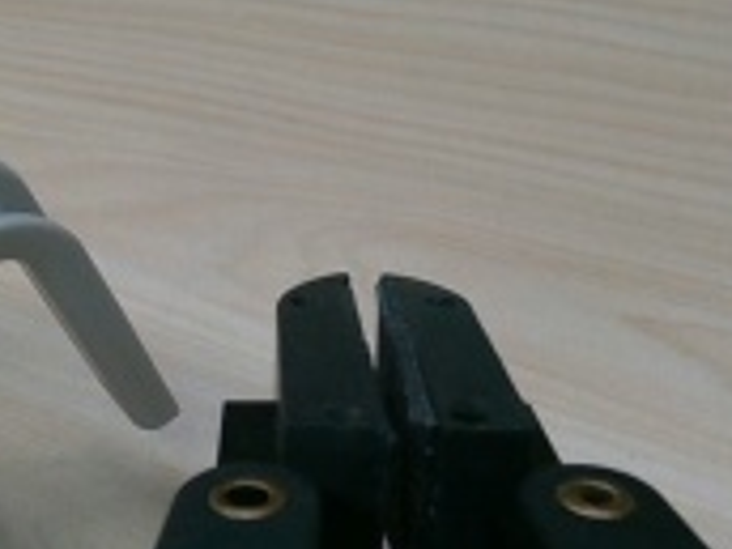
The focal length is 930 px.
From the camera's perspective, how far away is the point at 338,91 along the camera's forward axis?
0.285m

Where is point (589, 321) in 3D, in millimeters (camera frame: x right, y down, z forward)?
(52, 11, 225)

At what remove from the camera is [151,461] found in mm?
205

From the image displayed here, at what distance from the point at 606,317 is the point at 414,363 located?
143mm

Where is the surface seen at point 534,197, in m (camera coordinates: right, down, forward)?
(0.044, -0.020, 0.251)

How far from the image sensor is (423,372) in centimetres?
8.8

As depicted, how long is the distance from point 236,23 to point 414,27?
60 mm

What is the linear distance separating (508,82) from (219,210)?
0.313ft

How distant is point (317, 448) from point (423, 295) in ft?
0.124

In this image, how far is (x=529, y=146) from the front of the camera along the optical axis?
0.264 metres

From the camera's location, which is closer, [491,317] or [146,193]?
[491,317]

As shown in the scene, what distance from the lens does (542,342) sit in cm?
22.1

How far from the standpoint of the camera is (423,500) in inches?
3.17

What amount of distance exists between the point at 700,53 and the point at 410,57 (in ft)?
0.280

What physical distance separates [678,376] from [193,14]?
199mm

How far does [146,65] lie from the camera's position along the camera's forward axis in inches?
11.79

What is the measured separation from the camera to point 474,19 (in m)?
0.303

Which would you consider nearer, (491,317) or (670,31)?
(491,317)

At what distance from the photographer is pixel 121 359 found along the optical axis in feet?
0.545

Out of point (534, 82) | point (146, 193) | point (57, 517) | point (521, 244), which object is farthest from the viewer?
point (534, 82)

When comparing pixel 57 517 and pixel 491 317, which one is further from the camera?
pixel 491 317

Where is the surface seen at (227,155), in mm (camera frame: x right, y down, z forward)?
(-41, -35, 269)

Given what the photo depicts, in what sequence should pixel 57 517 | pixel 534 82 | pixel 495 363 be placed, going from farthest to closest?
pixel 534 82, pixel 57 517, pixel 495 363
